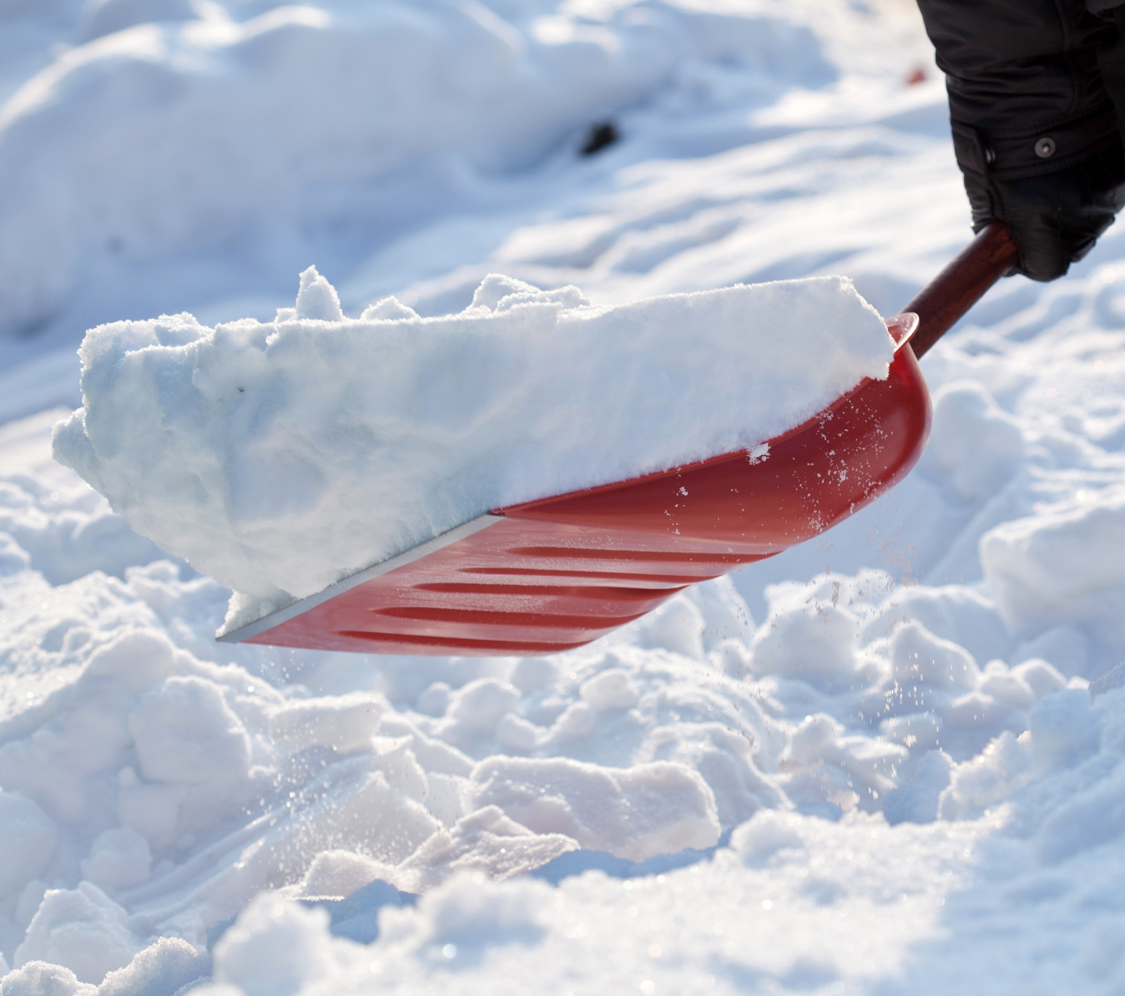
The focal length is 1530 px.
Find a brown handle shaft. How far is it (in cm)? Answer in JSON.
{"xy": [961, 284], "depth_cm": 116.8}
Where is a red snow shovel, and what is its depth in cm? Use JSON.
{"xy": [648, 521], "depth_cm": 99.4}
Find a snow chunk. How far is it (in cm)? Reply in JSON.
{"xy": [437, 414], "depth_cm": 93.5}
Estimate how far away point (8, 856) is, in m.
1.09
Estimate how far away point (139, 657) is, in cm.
118.8
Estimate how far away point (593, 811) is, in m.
1.07
